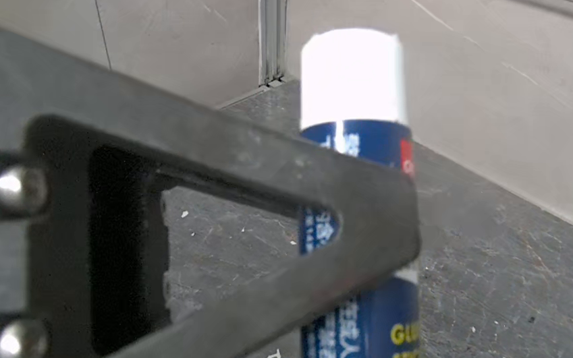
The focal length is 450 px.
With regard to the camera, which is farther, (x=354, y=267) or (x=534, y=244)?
(x=534, y=244)

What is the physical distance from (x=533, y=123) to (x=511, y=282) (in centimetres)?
21.0

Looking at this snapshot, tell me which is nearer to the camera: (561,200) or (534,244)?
(534,244)

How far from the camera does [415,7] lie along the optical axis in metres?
0.616

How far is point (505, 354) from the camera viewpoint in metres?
0.387

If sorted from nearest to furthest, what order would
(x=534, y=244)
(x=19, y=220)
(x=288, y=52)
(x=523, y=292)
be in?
(x=19, y=220) < (x=523, y=292) < (x=534, y=244) < (x=288, y=52)

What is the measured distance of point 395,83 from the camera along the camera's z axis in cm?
9.2

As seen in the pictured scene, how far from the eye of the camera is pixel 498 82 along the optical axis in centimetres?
56.3

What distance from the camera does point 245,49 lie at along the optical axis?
2.672ft

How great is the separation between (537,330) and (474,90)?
12.27 inches

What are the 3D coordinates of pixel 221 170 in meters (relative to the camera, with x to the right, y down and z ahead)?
(-0.010, -0.001, 0.078)

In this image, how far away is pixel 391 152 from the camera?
89 millimetres

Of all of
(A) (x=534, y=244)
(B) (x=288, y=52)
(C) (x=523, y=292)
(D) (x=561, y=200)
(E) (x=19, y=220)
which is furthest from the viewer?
(B) (x=288, y=52)

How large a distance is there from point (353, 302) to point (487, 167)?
1.964 feet

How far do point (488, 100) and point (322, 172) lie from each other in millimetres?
576

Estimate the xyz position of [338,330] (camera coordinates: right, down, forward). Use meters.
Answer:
(0.010, 0.027, 0.083)

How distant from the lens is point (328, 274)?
3.03 inches

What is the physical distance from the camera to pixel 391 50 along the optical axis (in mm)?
93

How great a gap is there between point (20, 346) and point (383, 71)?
7.4 cm

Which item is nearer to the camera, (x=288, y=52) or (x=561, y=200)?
(x=561, y=200)

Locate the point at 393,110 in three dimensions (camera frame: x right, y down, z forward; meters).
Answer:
(0.022, -0.013, 0.091)

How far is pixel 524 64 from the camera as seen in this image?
532 mm

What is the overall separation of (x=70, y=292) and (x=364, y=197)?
0.051 metres
